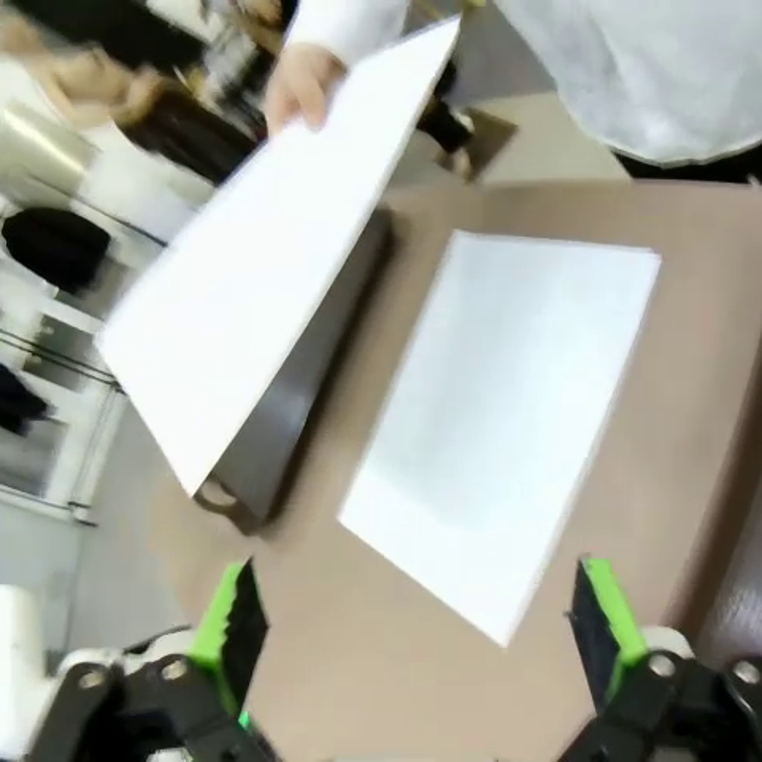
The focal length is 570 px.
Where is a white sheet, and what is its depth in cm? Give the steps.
Position in the image: (481, 451)
Edge pixels: (425, 586), (565, 242)
Apparent span = √((565 − 425)² + (586 − 242)²) = 371 px
True span ≈ 29.8 cm
Distance = focal length × true span / apparent span = 570 × 29.8 / 371 = 45.8 cm
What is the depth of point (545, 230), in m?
0.465
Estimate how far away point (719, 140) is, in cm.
46.2
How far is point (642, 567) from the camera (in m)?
0.321
